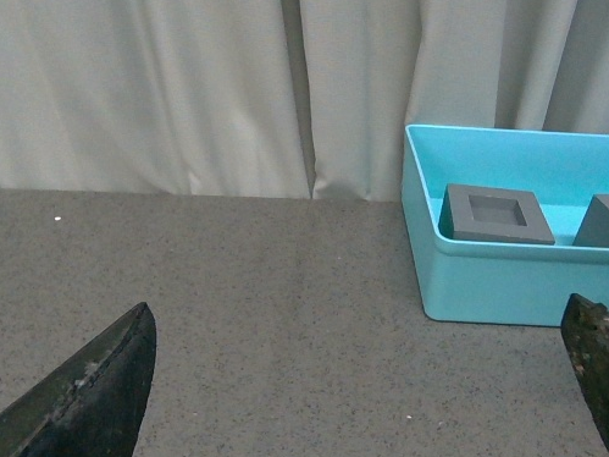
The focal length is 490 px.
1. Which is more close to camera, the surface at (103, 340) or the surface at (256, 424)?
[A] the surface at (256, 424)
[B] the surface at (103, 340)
B
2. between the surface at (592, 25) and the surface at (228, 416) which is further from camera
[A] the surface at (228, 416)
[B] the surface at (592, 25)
B
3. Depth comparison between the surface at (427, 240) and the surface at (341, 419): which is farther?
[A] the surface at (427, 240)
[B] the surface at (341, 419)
A
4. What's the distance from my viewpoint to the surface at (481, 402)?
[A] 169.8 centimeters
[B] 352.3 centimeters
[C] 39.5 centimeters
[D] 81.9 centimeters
C
